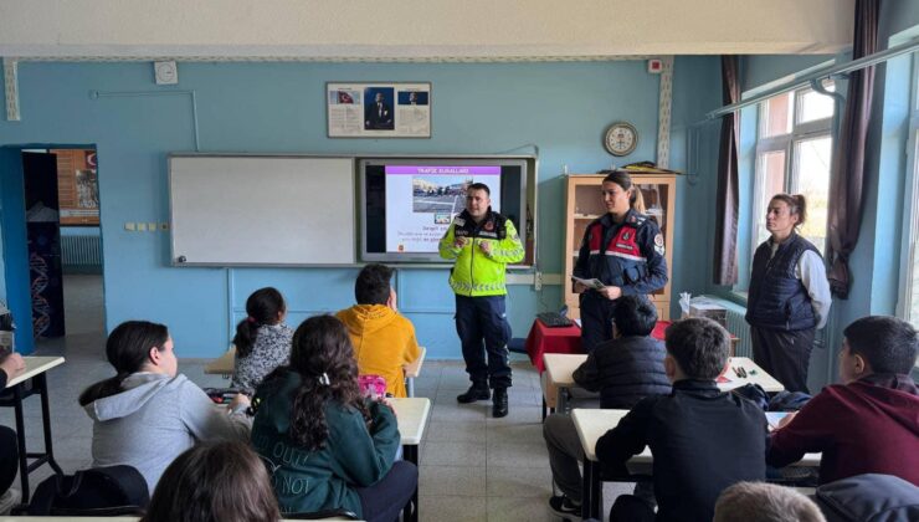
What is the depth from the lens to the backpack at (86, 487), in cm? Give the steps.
Opposite edges: (32, 494), (149, 492)
Real size across the view ~ 29.3 cm
Size in the image = sqrt((149 - 32)**2 + (494 - 492)**2) = 117 px
Focal length ~ 640 px
Distance from the camera = focal length * real size / size in the image = 640 * 29.3 / 117 = 160.3 cm
